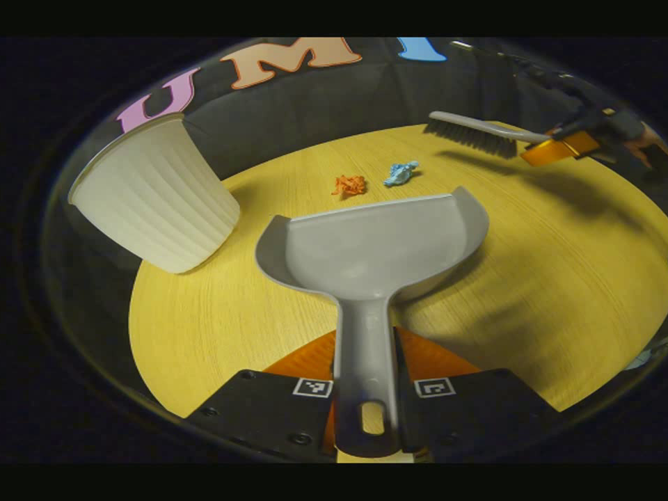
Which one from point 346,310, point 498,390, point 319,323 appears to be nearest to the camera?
point 498,390

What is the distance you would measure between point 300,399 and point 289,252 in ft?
0.59

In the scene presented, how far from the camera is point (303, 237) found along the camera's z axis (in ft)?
0.79

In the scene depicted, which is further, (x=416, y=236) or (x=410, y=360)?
(x=416, y=236)

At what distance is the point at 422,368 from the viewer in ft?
0.27

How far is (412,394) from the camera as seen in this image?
0.203 ft

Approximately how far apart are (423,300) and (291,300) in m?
0.12

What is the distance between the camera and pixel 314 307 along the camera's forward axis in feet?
0.64

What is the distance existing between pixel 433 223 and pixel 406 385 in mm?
178

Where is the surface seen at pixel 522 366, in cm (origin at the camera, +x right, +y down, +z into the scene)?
(13.5, 10.0, 9.8)

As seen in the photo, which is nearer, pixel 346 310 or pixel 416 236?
pixel 346 310

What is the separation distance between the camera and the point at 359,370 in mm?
101

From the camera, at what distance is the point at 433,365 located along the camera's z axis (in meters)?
0.08

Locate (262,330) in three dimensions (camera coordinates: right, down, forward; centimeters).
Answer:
(-7.1, 8.4, 19.3)

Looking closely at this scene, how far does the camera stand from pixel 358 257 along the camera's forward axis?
20.8 cm

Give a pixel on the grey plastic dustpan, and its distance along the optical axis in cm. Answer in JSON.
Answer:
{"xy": [374, 243], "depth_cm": 21.2}

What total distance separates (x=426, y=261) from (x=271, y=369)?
0.505 ft

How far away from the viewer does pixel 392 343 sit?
10.1 centimetres
